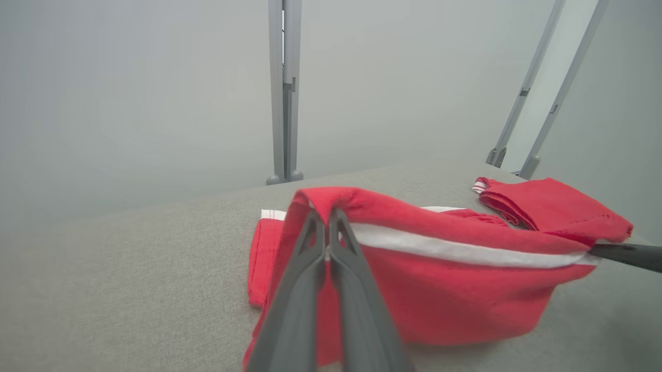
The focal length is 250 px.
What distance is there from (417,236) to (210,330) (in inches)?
7.23

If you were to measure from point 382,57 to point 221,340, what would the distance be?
0.665m

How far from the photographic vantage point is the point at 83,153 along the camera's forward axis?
0.476m

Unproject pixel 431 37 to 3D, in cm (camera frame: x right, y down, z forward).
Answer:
(27.3, -38.2, 67.8)

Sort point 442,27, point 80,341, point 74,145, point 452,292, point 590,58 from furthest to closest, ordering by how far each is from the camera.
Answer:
1. point 590,58
2. point 442,27
3. point 74,145
4. point 80,341
5. point 452,292

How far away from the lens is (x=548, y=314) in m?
0.243

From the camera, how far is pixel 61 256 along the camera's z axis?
26.2 cm

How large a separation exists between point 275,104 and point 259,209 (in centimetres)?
32.3

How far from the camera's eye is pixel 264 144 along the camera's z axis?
64.0 cm

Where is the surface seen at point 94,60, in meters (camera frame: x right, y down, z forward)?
(-0.398, -0.203, 0.414)

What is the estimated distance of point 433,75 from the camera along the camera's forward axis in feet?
2.458

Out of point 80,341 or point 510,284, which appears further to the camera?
point 80,341

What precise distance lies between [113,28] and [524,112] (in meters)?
1.335

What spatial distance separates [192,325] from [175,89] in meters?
0.453

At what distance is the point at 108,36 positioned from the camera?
40.7 centimetres

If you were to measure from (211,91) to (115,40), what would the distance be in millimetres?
170

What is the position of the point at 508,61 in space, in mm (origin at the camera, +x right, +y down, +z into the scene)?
(626, -413, 869)

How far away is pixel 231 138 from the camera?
23.41 inches

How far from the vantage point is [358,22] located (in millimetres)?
573

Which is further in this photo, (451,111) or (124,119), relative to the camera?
(451,111)

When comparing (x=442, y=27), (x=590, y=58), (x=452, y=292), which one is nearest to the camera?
(x=452, y=292)

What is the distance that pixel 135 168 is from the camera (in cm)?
53.3
